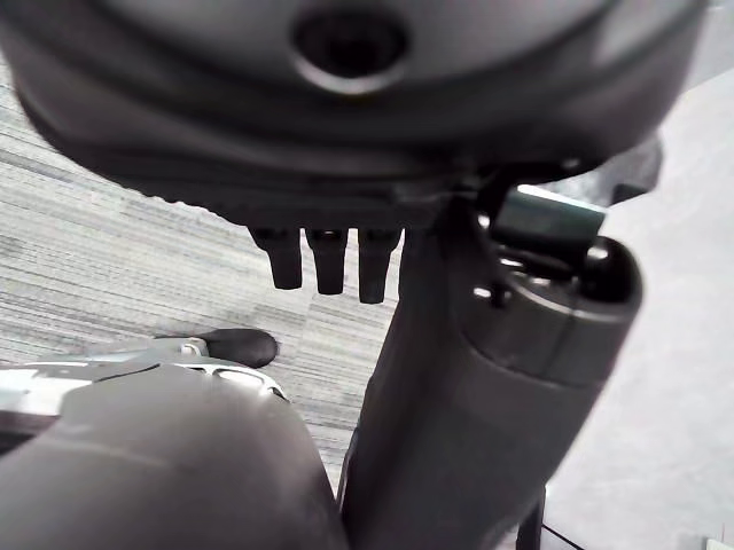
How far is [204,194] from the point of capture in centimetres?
6.2

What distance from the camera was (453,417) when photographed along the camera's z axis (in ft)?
0.199

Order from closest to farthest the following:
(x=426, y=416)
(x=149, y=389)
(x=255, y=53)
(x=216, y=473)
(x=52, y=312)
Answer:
1. (x=255, y=53)
2. (x=426, y=416)
3. (x=216, y=473)
4. (x=149, y=389)
5. (x=52, y=312)

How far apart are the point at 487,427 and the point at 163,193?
71mm

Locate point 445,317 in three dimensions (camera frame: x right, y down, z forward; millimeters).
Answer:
(13, 5, 59)

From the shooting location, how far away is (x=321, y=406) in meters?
0.671

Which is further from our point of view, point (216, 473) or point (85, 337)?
point (85, 337)

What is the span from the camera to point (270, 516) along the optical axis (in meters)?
0.089

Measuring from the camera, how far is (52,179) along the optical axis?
0.558 m

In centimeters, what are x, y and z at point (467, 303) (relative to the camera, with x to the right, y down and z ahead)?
(1.6, 0.2, 5.6)

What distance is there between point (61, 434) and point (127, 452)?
0.020 metres

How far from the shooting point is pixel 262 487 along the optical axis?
9.6 cm

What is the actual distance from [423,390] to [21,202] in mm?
752

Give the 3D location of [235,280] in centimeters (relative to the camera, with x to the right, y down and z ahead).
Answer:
(-23.9, -1.6, 62.6)

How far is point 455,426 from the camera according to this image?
6.1 cm

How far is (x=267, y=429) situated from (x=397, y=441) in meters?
0.065

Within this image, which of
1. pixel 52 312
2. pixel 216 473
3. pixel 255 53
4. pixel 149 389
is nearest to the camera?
pixel 255 53

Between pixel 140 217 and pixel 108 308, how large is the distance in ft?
0.527

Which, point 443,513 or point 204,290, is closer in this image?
point 443,513

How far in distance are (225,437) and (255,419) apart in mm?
13

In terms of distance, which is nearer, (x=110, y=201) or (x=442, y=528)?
(x=442, y=528)

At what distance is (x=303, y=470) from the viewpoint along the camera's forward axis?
0.111m

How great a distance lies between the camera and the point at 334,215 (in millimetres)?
67
